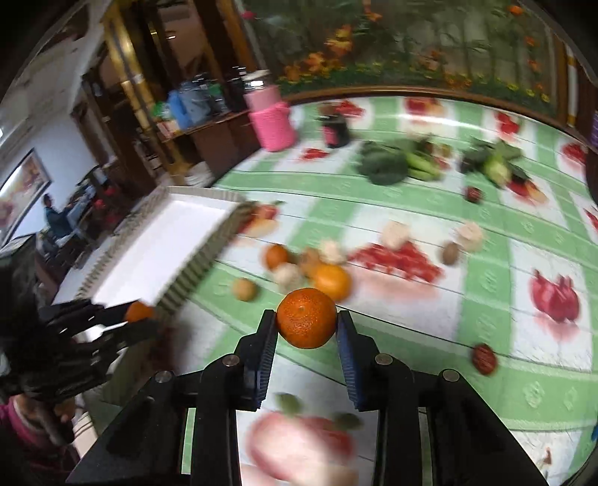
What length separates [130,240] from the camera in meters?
0.336

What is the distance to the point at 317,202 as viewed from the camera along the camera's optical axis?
0.301 m

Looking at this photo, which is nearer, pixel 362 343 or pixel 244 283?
pixel 362 343

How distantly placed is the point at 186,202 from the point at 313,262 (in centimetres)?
30.6

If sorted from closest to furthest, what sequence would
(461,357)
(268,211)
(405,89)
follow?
1. (461,357)
2. (268,211)
3. (405,89)

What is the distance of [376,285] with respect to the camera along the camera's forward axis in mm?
200

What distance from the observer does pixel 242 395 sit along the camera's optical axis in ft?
0.207

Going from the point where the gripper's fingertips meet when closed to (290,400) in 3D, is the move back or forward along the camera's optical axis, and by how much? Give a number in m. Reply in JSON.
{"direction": "forward", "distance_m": 0.021}

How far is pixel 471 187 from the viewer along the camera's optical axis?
0.740 ft

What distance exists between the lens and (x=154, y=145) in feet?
5.764

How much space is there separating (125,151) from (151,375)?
3.858 metres

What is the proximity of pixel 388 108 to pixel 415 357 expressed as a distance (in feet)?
1.625

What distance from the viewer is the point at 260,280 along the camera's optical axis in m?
0.239

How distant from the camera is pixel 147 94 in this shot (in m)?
1.238

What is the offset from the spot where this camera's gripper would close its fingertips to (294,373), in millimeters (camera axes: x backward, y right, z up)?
(-36, -9, -55)

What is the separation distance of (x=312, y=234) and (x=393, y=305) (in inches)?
4.91

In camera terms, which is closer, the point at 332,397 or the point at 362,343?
the point at 362,343

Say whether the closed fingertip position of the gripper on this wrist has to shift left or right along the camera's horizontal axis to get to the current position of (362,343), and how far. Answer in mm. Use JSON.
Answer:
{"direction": "right", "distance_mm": 22}

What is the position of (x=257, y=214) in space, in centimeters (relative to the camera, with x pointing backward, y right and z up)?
(-32.0, -6.8, 6.2)

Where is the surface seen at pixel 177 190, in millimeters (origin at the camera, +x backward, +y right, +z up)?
(-374, -241, 126)

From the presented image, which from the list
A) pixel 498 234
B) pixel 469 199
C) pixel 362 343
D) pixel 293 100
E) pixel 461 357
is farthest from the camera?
pixel 293 100

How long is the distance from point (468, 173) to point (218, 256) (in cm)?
38.6

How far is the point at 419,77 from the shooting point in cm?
77.5

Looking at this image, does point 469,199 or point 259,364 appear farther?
point 469,199

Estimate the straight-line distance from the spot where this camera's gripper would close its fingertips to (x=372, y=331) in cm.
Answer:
7.3

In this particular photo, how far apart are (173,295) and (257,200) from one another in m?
0.191

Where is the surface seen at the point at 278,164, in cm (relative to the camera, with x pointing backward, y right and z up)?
(-41.6, -5.2, 17.8)
